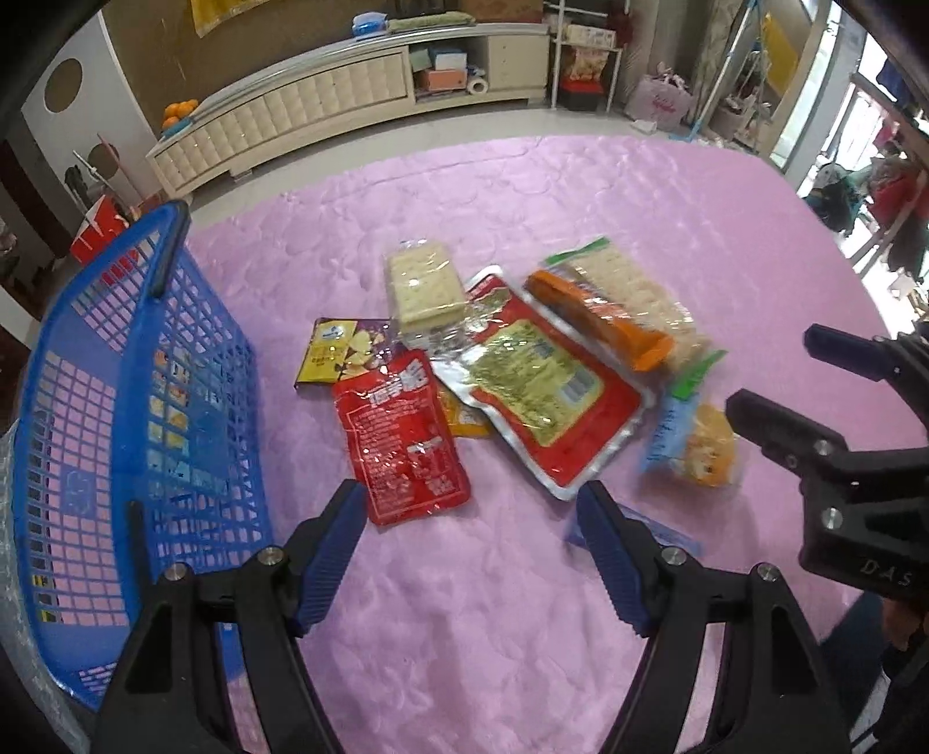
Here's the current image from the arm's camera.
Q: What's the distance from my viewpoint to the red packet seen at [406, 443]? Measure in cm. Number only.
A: 17.6
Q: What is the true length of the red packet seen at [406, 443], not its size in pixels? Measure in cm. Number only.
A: 8.2
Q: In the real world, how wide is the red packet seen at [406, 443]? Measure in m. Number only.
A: 0.053
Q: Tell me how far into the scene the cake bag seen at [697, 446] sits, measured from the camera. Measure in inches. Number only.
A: 6.3
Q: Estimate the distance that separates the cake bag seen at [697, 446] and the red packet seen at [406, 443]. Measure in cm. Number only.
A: 15.3
